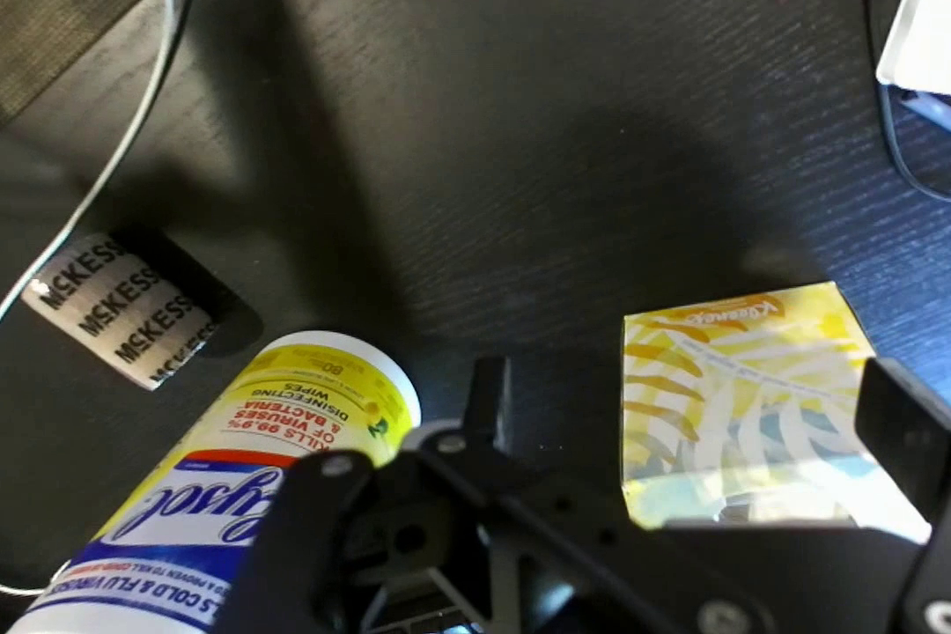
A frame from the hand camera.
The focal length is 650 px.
- In the frame, is the tissue box near [745, 452] to the right or to the left of the printed brown roll?
[A] right
[B] left
- A
- Is the tissue box near [745, 452] down or up from the printed brown roll as it appears in the image?
[A] down
[B] up
- A
- Is the printed brown roll narrower than a width of 0.021 m?
[A] Yes
[B] No
- B
